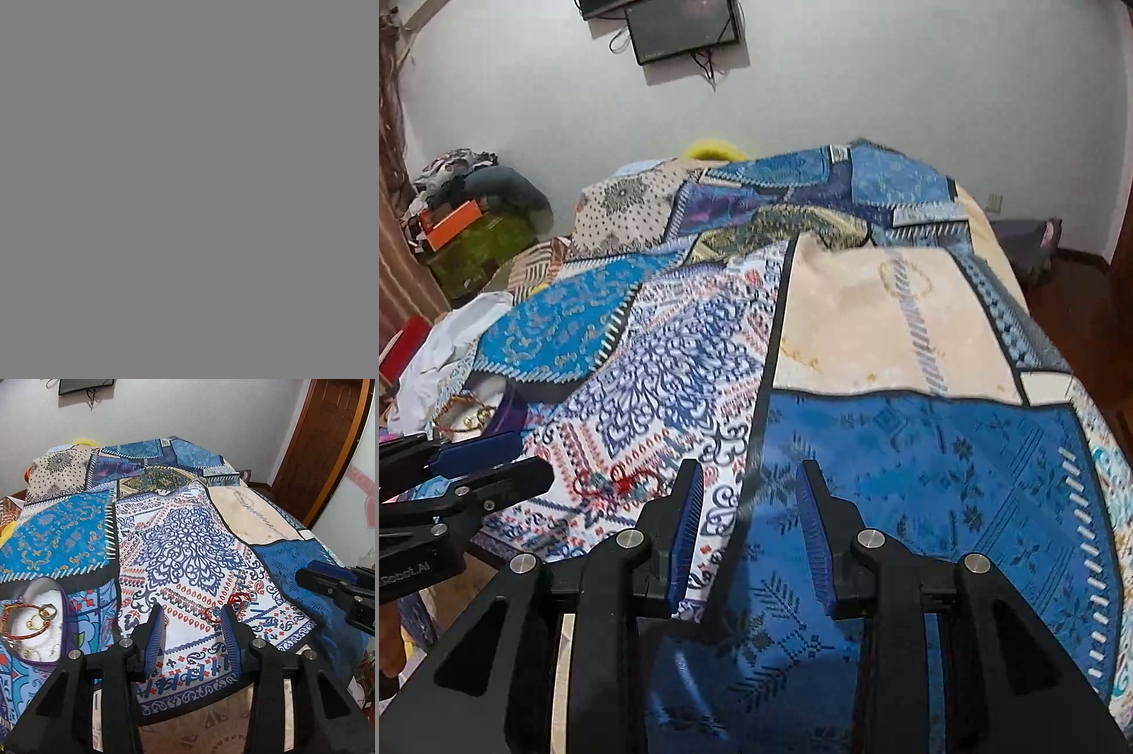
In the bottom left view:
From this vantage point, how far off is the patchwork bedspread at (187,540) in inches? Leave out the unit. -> 7.5
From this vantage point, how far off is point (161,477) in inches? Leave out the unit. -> 16.4
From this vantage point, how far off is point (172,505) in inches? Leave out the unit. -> 9.9
